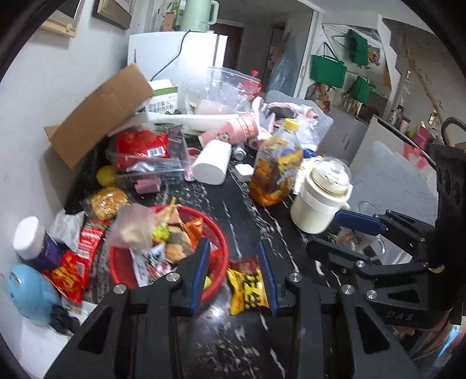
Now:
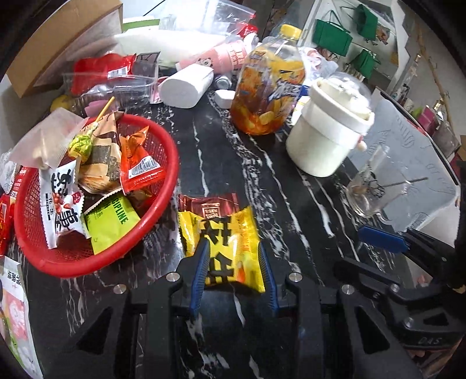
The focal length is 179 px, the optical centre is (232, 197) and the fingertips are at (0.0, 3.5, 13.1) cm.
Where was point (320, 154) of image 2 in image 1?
[313, 221]
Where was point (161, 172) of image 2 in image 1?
[217, 251]
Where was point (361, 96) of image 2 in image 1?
[343, 174]
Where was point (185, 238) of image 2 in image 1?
[233, 287]
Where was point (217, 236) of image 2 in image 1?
[251, 283]
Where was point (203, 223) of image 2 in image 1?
[243, 277]
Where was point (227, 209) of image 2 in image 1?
[254, 266]
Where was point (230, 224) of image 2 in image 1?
[257, 276]
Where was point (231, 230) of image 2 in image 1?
[258, 279]
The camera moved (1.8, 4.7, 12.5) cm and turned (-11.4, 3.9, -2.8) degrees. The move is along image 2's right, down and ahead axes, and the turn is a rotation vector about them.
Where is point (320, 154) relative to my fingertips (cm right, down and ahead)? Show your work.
In image 1: (313, 221)
Lens distortion: too large to triangulate
Depth: about 22.4 cm
Right of the camera: about 12.4 cm
Down from the camera: about -6.0 cm
From the fingertips = (right, down, depth) - fingertips = (12.4, -6.0, 22.4) - (0.0, 3.5, 13.1) = (12.4, -9.5, 9.3) cm
Between the fingers? no
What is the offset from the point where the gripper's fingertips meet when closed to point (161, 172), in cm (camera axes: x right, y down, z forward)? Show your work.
In image 1: (217, 251)
Lens distortion: too large to triangulate
Depth: about 13.7 cm
Right of the camera: about -5.8 cm
Down from the camera: about -2.1 cm
From the fingertips = (right, down, depth) - fingertips = (-5.8, -2.1, 13.7) - (0.0, 3.5, 13.1) = (-5.8, -5.6, 0.6) cm
Between the fingers? no
